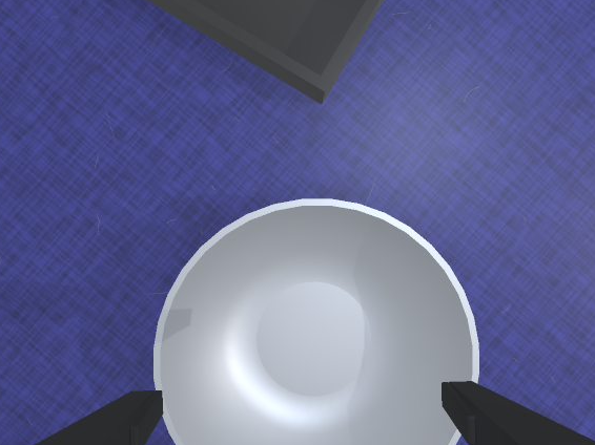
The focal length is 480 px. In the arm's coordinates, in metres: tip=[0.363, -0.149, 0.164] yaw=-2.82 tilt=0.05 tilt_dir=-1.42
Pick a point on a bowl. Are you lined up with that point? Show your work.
Bowl: at (313, 337)
Going straight down, the gripper lands at: (299, 319)
Gap right in the image ~ 0.007 m
Gap up in the image ~ -0.010 m
Image right, in the arm's axes = (cos(yaw), sin(yaw)) = (cos(-2.82), sin(-2.82)) = (-0.949, -0.316)
Image up, in the arm's axes = (-sin(yaw), cos(yaw)) = (0.316, -0.949)
Move = gap right * image right + gap up * image up = 0.007 * (-0.949, -0.316) + (-0.010) * (0.316, -0.949) = (-0.010, 0.007) m
New position = tip + move = (0.363, -0.149) + (-0.010, 0.007) = (0.353, -0.142) m
Length of the move = sqrt((-0.010)**2 + 0.007**2) = 0.012 m
Lined up (within 0.02 m)? 0.012 < 0.02, so yes
